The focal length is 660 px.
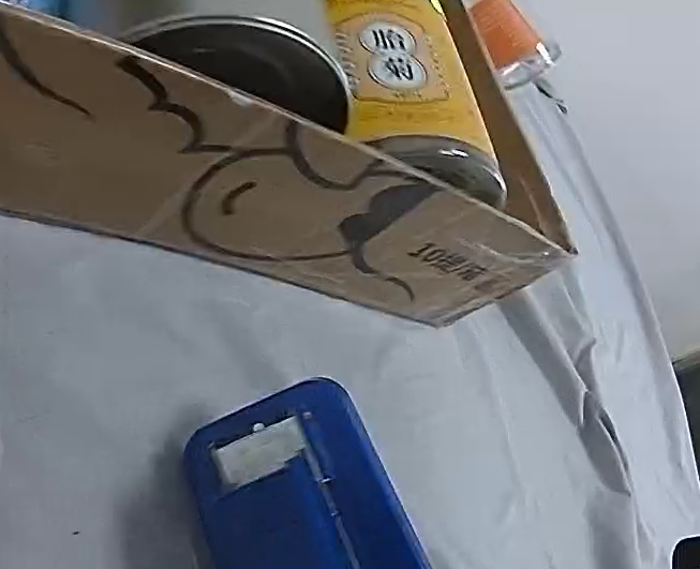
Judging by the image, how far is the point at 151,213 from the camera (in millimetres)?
209

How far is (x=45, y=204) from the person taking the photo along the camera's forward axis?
0.19 metres

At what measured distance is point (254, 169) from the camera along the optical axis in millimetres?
202

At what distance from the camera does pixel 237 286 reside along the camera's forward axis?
0.25m

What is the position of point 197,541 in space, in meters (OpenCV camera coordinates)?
(-0.048, 0.078, 0.188)

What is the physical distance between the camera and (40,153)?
0.559 feet

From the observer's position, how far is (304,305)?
273mm

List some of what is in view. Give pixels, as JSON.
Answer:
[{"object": "yellow can", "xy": [403, 64]}, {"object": "orange label", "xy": [510, 27]}, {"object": "cardboard box", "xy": [49, 150]}]

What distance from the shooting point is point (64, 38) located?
0.14 metres

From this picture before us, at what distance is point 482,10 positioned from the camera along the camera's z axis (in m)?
0.61
